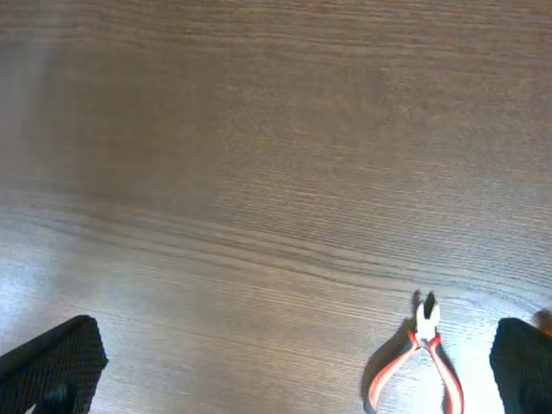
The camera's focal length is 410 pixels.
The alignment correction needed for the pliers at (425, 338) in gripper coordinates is 10.3 cm right and 16.7 cm down.
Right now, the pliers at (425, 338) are 25.7 cm from the gripper tips.
